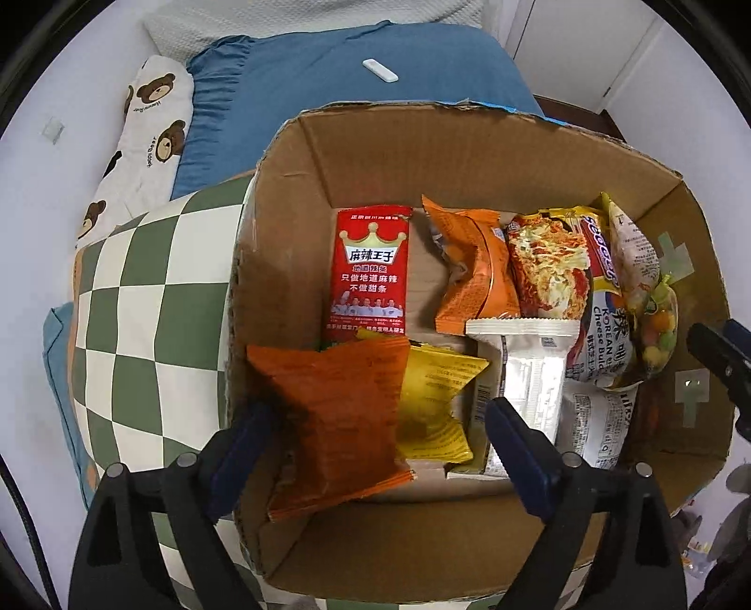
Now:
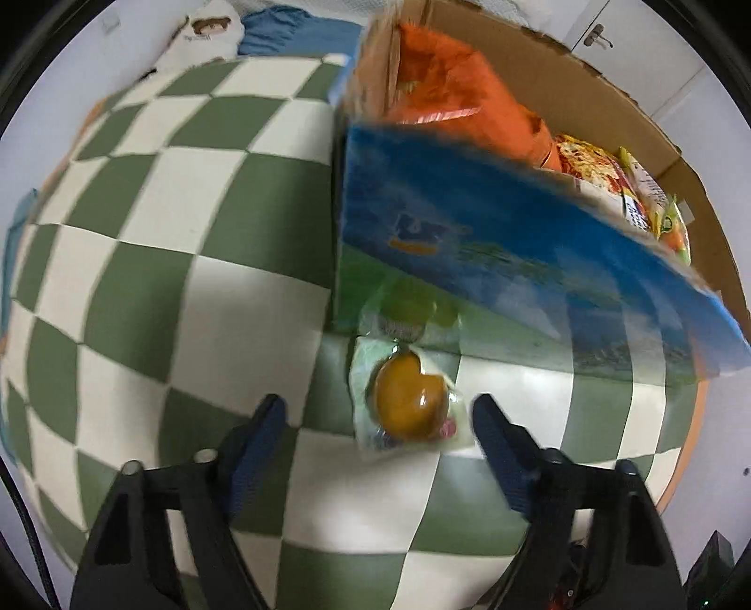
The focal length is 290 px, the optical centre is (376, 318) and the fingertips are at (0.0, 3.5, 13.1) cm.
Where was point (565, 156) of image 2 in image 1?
[520, 258]
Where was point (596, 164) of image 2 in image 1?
[560, 257]
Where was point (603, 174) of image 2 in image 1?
[567, 274]
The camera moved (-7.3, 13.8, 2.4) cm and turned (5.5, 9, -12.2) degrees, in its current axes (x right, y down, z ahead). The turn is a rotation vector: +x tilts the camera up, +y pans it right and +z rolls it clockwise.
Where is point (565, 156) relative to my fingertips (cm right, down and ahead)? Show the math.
Match in image 1: (520, 258)
Lens distortion: too large to triangulate
Depth: about 17.4 cm
Right of the camera: about 15.8 cm
Down from the camera: about -13.5 cm
From the fingertips = (right, down, depth) - fingertips = (15.8, -13.5, 17.4) - (0.0, 3.5, 13.1) = (15.8, -17.0, 4.3) cm
If I closed now, would that point be between the fingertips? no
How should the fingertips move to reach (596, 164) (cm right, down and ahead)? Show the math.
Match in image 1: (560, 257)
Lens distortion: too large to triangulate
Depth: about 16.7 cm
Right of the camera: about 18.9 cm
Down from the camera: about -13.2 cm
From the fingertips = (right, down, depth) - fingertips = (18.9, -13.2, 16.7) - (0.0, 3.5, 13.1) = (18.9, -16.7, 3.6) cm
If I closed now, would that point be between the fingertips? no
